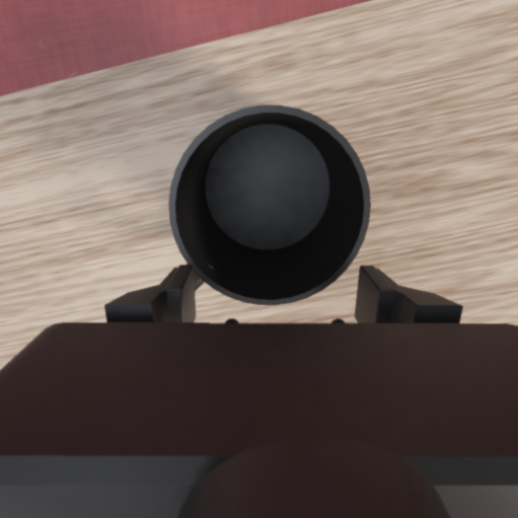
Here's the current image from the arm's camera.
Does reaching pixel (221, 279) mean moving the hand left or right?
left

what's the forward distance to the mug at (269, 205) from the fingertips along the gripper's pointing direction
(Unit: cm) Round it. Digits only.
10

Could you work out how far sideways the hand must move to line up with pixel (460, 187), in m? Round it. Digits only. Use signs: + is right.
0.13

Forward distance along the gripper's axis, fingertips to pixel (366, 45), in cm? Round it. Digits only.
10

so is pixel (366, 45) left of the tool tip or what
No

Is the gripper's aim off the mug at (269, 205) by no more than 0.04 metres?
Yes

